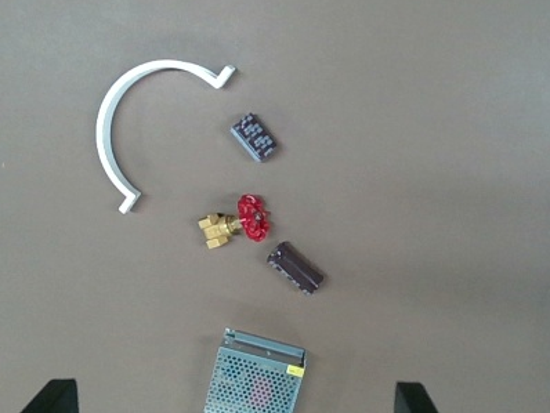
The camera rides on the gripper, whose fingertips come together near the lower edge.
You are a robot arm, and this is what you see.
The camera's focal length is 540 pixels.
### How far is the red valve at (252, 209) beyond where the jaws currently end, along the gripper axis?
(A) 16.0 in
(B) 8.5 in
(A)

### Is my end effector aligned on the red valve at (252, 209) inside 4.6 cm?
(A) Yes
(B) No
(A)

